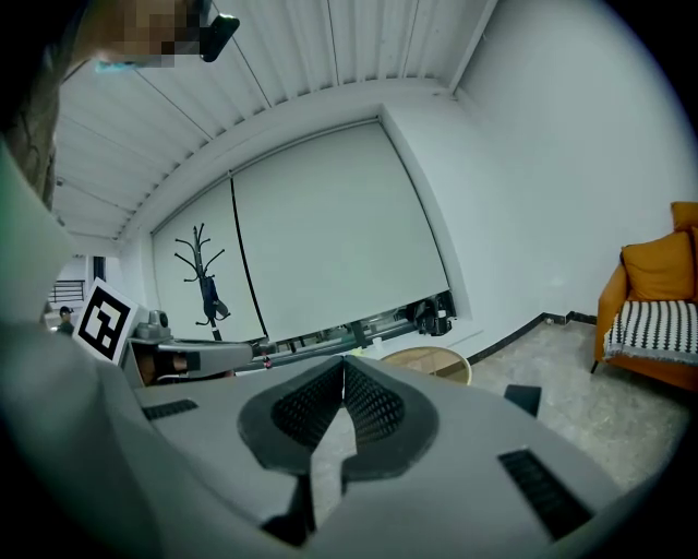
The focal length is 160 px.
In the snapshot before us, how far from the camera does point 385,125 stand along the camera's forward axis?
1.324 m

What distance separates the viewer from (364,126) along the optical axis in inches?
54.36

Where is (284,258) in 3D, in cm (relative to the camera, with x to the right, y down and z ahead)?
(-56.7, -16.5, 142.0)

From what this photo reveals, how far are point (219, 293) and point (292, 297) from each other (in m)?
0.851

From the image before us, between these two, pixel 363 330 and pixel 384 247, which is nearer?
pixel 384 247

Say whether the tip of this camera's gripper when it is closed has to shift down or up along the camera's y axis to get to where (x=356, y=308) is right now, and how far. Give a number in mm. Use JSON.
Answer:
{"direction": "down", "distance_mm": 214}

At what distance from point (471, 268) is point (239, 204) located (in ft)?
7.331

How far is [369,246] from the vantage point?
1366 mm

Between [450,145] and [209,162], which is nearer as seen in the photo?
[450,145]

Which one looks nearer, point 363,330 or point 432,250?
point 432,250

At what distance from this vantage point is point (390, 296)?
4.425 feet

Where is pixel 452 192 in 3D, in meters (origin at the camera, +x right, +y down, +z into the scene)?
(0.847, -0.680, 1.125)

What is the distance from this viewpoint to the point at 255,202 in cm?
145.2

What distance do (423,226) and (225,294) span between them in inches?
79.49

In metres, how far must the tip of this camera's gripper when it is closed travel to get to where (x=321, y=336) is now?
1.801

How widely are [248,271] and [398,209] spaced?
150.6 cm

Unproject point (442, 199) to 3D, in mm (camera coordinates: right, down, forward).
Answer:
(748, -611, 1131)

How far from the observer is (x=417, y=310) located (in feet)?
4.489

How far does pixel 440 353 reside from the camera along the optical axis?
2.942ft

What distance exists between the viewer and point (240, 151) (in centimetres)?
133.3

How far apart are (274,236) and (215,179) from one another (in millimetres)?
1195

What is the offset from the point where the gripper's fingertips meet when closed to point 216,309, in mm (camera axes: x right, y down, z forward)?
(-891, 173, 844)

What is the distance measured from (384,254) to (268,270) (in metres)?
1.040

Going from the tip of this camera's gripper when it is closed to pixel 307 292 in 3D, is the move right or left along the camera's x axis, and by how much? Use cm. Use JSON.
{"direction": "left", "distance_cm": 34.3}

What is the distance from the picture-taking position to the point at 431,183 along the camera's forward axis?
1.138m
